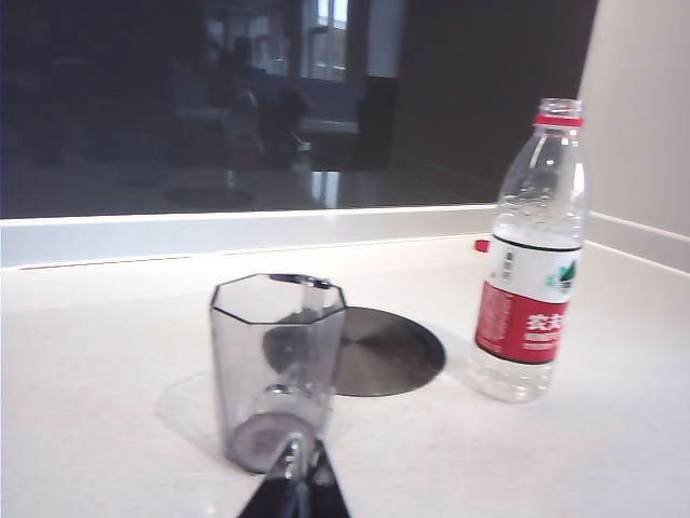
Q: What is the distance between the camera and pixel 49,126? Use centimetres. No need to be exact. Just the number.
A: 56
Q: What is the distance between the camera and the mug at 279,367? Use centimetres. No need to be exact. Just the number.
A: 27
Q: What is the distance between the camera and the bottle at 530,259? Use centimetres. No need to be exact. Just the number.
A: 35
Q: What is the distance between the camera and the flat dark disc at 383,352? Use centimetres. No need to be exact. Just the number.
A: 44
